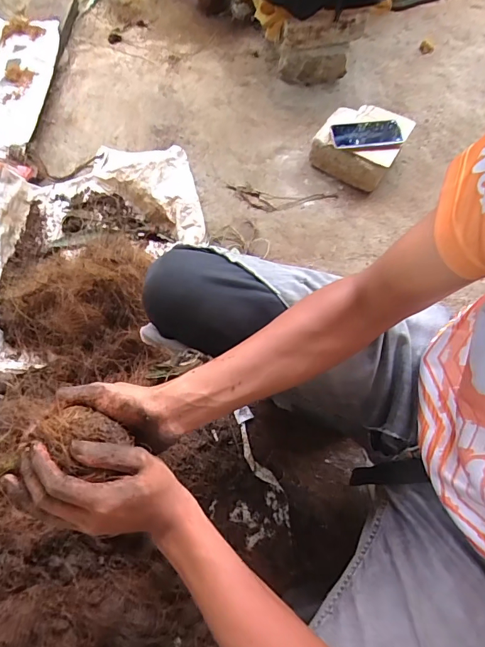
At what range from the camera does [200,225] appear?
938 mm

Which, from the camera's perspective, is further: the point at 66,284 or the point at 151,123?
the point at 151,123

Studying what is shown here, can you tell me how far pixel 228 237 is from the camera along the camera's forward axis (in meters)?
0.958

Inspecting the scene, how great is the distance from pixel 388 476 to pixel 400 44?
50.36 inches

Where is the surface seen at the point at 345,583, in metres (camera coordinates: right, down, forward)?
(0.110, 0.278, 0.436)

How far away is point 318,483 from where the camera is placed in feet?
2.443

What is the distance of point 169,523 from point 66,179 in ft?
2.926

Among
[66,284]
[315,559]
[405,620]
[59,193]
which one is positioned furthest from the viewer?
[59,193]

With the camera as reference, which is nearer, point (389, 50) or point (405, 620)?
point (405, 620)

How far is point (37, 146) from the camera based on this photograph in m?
1.018

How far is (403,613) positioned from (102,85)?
1.308 metres

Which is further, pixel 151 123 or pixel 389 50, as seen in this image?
pixel 389 50

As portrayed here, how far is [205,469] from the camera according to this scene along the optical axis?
0.723m

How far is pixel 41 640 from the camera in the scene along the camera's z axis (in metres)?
0.538

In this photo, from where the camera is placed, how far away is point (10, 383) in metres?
0.775

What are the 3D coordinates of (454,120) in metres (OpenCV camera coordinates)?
(0.565, -0.542, 1.084)

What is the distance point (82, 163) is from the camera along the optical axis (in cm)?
103.1

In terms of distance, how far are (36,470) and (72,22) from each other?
54.62 inches

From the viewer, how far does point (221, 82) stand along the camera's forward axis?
1152 millimetres

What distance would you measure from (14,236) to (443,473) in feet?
3.108

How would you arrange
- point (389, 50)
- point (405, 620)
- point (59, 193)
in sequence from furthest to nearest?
point (389, 50) > point (59, 193) > point (405, 620)

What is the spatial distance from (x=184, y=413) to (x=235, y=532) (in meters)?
0.419

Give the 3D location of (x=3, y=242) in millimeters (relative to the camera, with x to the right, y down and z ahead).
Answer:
(-523, -176, 890)
